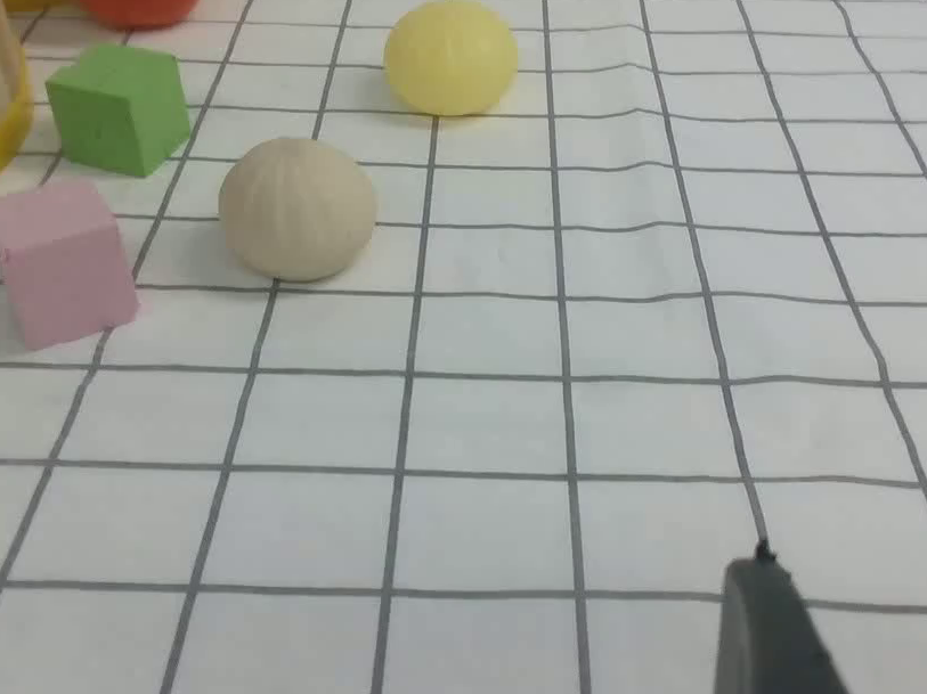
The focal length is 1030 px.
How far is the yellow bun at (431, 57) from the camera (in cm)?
41.0
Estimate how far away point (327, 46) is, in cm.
47.8
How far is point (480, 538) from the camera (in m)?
0.271
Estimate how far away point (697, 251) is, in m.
0.365
